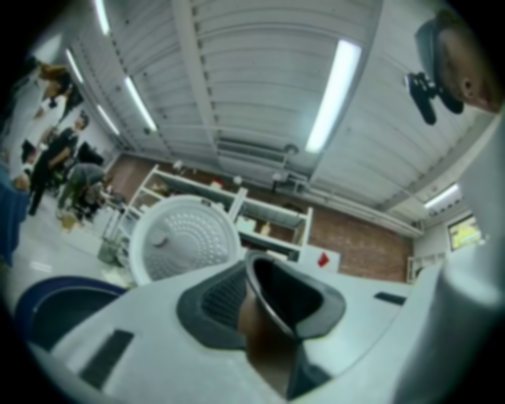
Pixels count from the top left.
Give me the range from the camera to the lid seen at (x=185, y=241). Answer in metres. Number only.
0.24
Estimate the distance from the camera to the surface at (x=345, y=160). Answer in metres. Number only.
1.58
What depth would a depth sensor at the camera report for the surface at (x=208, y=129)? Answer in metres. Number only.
1.72
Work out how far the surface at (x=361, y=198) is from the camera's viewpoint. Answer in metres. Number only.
2.14
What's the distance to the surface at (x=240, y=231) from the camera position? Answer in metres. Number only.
1.43
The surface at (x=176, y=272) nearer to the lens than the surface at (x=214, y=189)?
yep
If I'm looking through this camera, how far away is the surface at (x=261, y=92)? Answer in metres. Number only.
1.19
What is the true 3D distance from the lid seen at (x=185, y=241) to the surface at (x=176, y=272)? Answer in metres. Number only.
0.07
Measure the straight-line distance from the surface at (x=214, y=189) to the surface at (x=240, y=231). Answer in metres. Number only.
0.73
